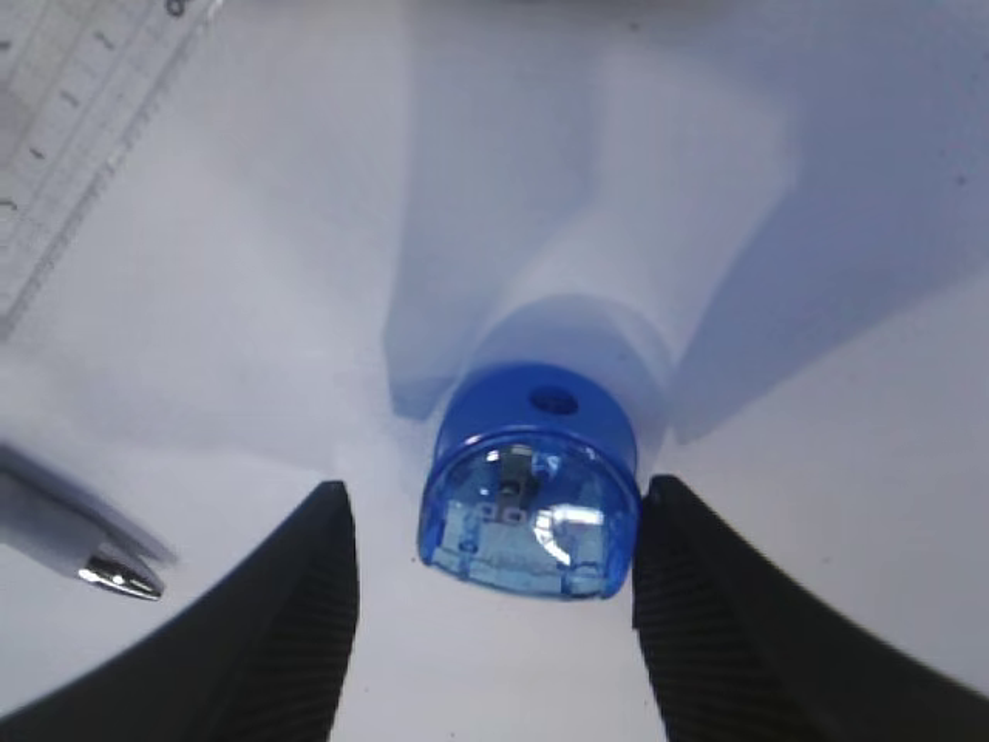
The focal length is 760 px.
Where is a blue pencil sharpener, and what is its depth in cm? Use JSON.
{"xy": [530, 498], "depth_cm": 12.0}
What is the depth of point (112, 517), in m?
0.158
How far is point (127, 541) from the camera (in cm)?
16.1
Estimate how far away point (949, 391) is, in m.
0.125
